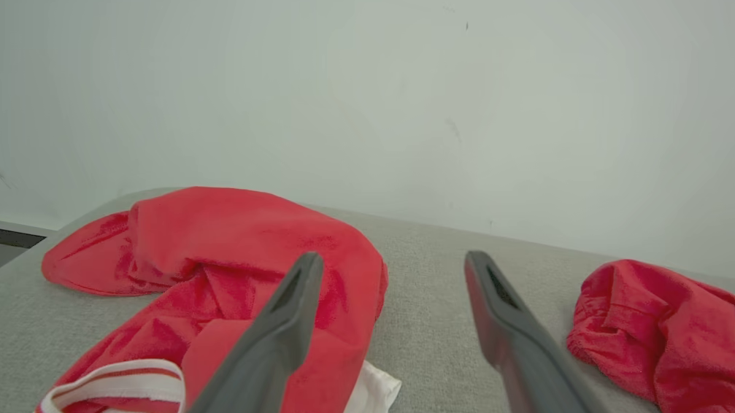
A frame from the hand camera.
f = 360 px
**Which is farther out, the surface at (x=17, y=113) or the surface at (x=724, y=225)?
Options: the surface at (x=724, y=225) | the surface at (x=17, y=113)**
the surface at (x=724, y=225)

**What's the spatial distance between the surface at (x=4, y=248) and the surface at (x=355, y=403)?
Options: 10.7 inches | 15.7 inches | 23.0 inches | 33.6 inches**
33.6 inches

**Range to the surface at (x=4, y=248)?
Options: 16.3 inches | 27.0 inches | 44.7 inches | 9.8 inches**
27.0 inches

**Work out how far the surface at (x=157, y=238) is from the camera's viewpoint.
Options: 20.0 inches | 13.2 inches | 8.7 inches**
8.7 inches

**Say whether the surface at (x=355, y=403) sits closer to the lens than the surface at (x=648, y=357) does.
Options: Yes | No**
Yes

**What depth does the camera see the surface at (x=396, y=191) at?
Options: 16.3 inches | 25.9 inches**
25.9 inches

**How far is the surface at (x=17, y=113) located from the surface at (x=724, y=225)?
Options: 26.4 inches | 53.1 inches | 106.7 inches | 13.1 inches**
53.1 inches

